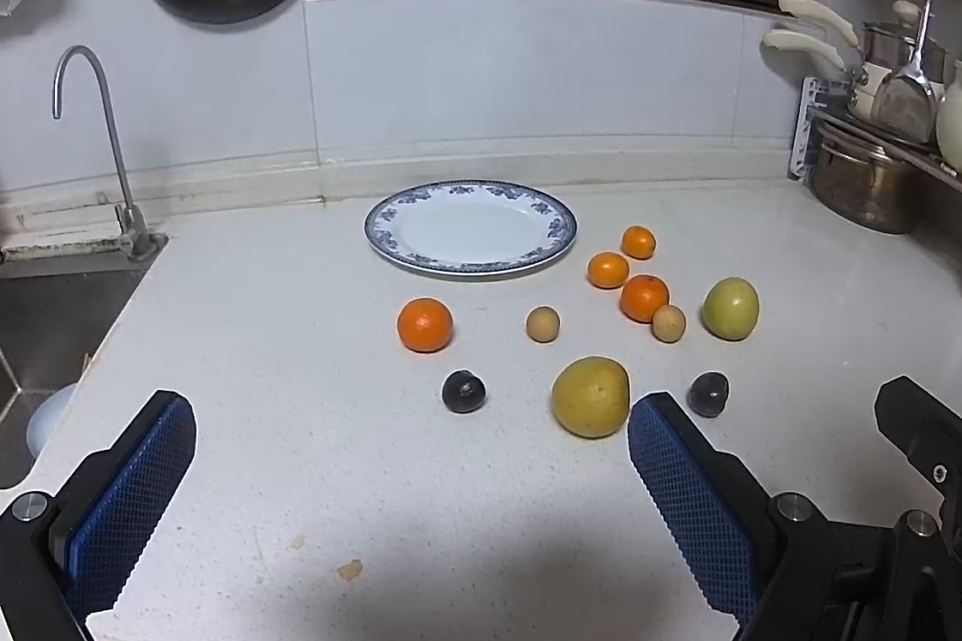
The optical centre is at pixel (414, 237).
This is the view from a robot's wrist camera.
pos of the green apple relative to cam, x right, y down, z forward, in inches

(9.7, 1.9, 13.8)

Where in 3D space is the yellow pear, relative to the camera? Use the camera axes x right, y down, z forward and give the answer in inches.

(4.0, 3.4, 11.1)

